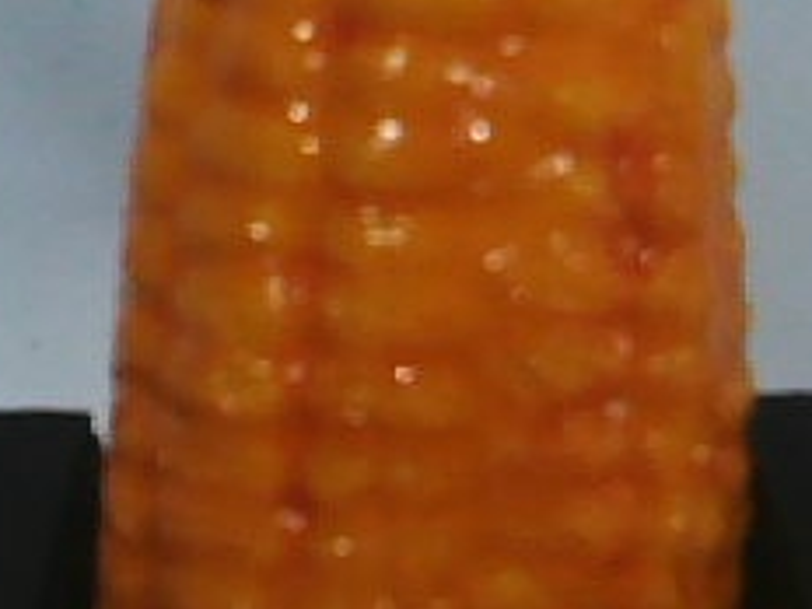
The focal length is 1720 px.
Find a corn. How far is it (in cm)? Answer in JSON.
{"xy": [432, 460], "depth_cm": 9.1}
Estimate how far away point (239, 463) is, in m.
0.09
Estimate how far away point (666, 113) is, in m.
0.10
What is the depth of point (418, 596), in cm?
9.0
